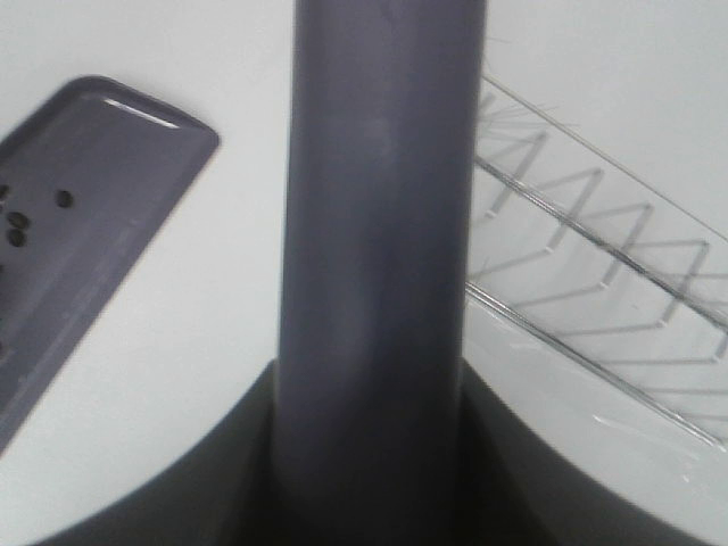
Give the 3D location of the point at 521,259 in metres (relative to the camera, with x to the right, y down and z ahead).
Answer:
(0.115, 0.005, 0.416)

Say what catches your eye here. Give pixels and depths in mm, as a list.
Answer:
- brush handle (381,228): 90 mm

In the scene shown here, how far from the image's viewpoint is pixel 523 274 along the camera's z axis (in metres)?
0.414

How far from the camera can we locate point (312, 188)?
92 mm

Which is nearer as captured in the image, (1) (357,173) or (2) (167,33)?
(1) (357,173)

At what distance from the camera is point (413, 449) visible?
91 millimetres

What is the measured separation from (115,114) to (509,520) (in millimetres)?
349

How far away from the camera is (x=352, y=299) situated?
0.090 meters

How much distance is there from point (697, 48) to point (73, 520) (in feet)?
1.858

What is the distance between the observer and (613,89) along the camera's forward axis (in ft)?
1.487

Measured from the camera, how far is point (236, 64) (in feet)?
1.232

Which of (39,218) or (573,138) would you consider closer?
(39,218)

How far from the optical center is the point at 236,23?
0.379 metres

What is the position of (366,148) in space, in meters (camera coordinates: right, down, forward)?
(0.000, -0.016, 0.089)

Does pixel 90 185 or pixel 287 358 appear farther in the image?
pixel 90 185

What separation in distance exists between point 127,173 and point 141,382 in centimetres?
12.6

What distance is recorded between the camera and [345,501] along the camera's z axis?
9.0 centimetres

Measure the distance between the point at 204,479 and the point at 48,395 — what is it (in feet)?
0.990
